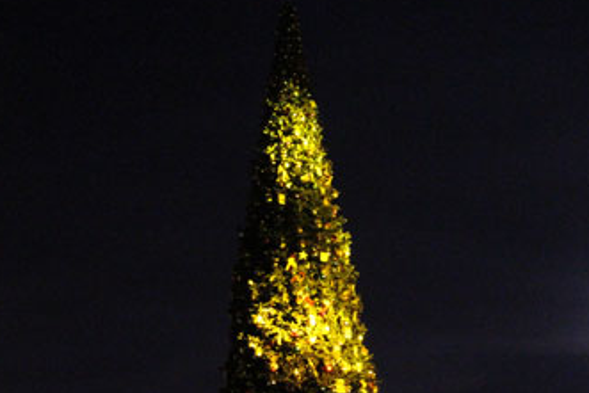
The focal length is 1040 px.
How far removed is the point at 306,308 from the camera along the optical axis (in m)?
14.7

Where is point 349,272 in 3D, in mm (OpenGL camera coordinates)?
(811, -1122, -15358)

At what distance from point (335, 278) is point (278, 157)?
198 centimetres

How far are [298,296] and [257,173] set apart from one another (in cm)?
200

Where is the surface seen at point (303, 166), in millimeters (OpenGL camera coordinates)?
(133, 448, -15468)

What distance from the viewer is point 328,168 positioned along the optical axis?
15.7 metres

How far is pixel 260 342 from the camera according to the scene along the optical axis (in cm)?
1456

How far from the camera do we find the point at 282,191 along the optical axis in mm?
15272

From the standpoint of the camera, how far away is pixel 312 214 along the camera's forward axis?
1520 cm

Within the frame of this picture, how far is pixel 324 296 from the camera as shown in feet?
48.7

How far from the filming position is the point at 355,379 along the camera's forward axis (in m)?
14.8

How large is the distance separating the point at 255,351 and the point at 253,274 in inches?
43.1

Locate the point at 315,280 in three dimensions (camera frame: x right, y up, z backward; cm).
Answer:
(31, -119, -1491)

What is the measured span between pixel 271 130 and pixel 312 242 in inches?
73.2

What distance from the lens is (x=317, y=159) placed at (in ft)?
51.4

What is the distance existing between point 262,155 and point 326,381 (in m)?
3.46

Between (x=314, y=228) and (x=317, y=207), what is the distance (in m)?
0.35

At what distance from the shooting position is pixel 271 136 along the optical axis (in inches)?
616
